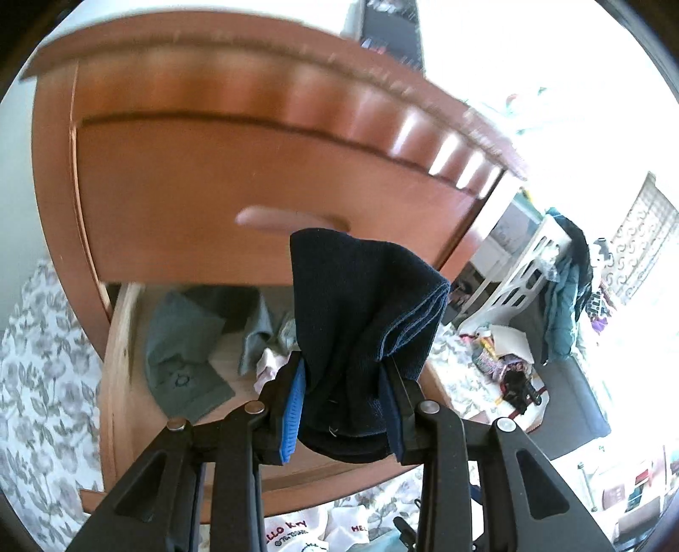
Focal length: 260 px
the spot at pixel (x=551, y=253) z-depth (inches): 25.6
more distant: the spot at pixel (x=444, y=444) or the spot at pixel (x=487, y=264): spot at pixel (x=487, y=264)
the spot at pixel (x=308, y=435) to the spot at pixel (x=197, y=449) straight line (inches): 2.8
